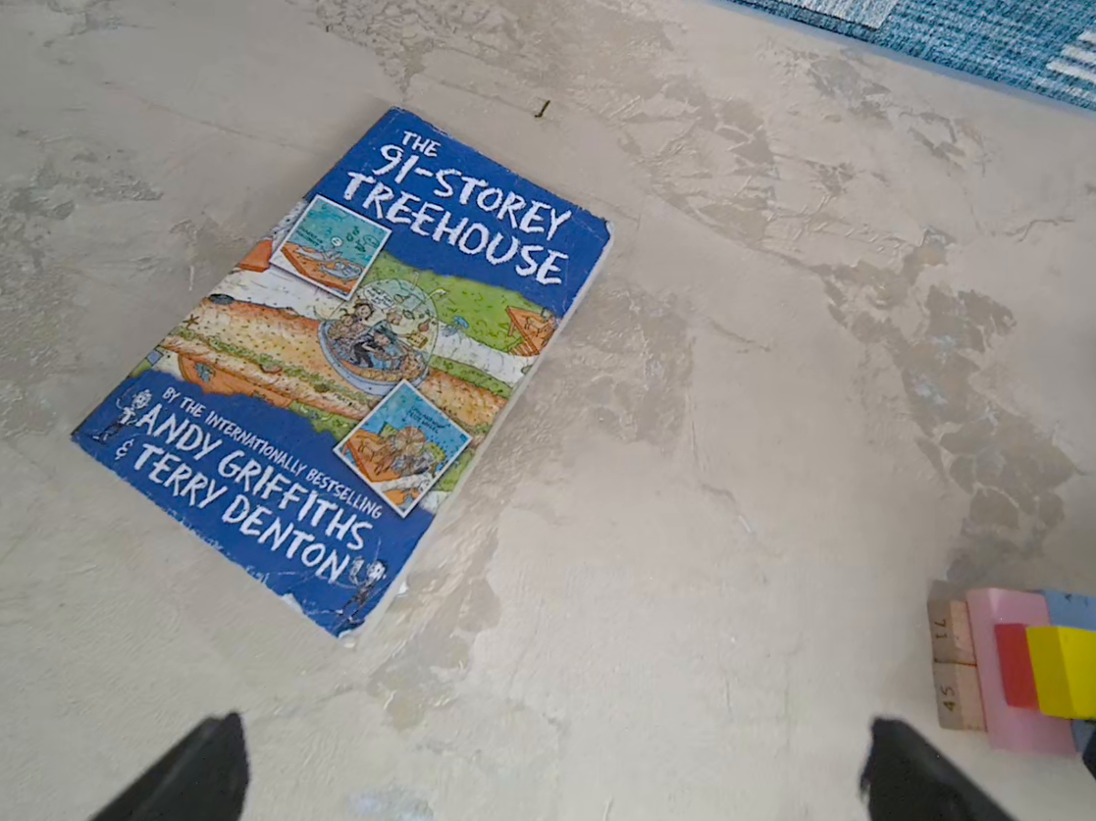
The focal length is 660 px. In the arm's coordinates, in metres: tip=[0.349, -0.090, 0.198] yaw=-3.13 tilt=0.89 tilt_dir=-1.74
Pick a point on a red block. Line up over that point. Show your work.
Red block: at (1011, 664)
Going straight down, the gripper lands at: (446, 652)
Error right in the picture ≈ 0.229 m
Error up in the picture ≈ -0.007 m
Picture right, in the arm's axes = (cos(yaw), sin(yaw)) = (cos(-3.13), sin(-3.13)) = (-1.000, -0.012)
Picture up, in the arm's axes = (-sin(yaw), cos(yaw)) = (0.012, -1.000)
Move = error right * picture right + error up * picture up = 0.229 * (-1.000, -0.012) + (-0.007) * (0.012, -1.000) = (-0.229, 0.004) m
New position = tip + move = (0.349, -0.090) + (-0.229, 0.004) = (0.120, -0.086) m
Length of the move = sqrt((-0.229)^2 + 0.004^2) = 0.229 m
Already lined up (within 0.02 m)? 0.229 >= 0.02, so no
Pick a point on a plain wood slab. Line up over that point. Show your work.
Plain wood slab: at (954, 669)
Going straight down, the gripper lands at: (446, 652)
Error right in the picture ≈ 0.221 m
Error up in the picture ≈ -0.010 m
Picture right, in the arm's axes = (cos(yaw), sin(yaw)) = (cos(-3.13), sin(-3.13)) = (-1.000, -0.012)
Picture up, in the arm's axes = (-sin(yaw), cos(yaw)) = (0.012, -1.000)
Move = error right * picture right + error up * picture up = 0.221 * (-1.000, -0.012) + (-0.010) * (0.012, -1.000) = (-0.221, 0.007) m
New position = tip + move = (0.349, -0.090) + (-0.221, 0.007) = (0.128, -0.083) m
Length of the move = sqrt((-0.221)^2 + 0.007^2) = 0.221 m
Already lined up (within 0.02 m)? 0.221 >= 0.02, so no
